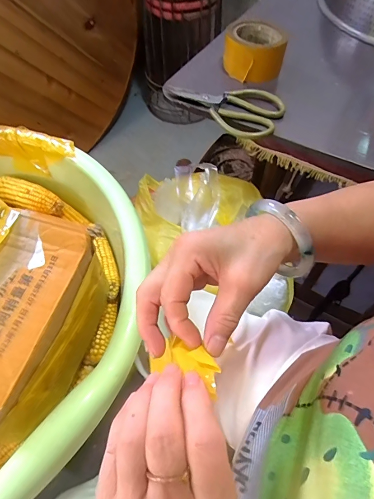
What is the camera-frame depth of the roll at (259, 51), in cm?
61.4
